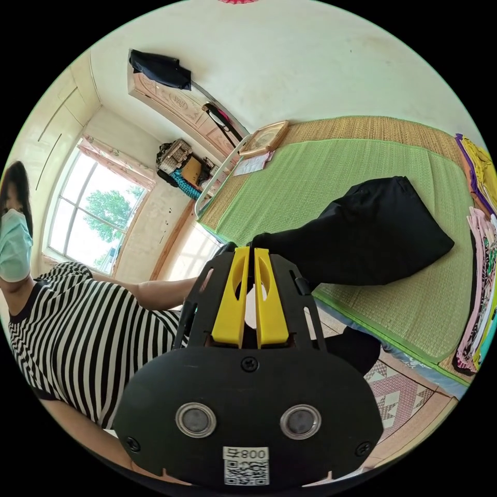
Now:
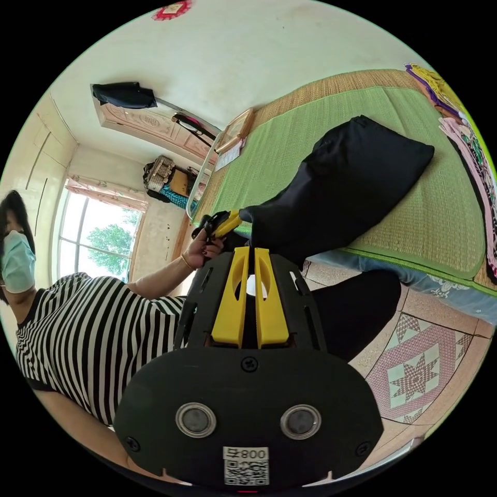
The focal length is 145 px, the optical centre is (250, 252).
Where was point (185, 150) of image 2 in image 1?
[206, 141]
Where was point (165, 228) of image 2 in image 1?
[166, 211]
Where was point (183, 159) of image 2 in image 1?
[202, 148]
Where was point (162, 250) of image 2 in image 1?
[159, 232]
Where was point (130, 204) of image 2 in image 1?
[138, 180]
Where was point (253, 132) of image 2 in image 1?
[283, 149]
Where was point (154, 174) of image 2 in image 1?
[169, 156]
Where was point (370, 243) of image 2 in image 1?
[367, 315]
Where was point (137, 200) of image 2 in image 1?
[146, 177]
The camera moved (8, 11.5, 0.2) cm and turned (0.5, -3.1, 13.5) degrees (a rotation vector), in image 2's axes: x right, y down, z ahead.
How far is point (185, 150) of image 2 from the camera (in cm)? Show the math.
In image 1: (206, 141)
Lens distortion: too large to triangulate
Depth ≈ 197.5 cm
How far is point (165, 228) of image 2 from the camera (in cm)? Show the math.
In image 1: (166, 211)
Lens distortion: too large to triangulate
Depth ≈ 318.2 cm
